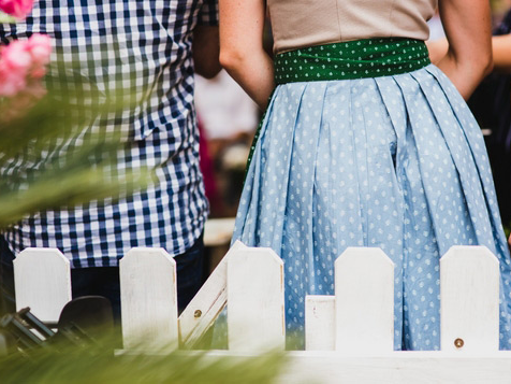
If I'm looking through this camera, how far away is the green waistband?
208 centimeters
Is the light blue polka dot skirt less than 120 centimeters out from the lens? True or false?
false
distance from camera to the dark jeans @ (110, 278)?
226 centimeters
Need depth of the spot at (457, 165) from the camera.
209 centimeters
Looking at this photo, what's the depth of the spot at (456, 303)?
185 centimeters
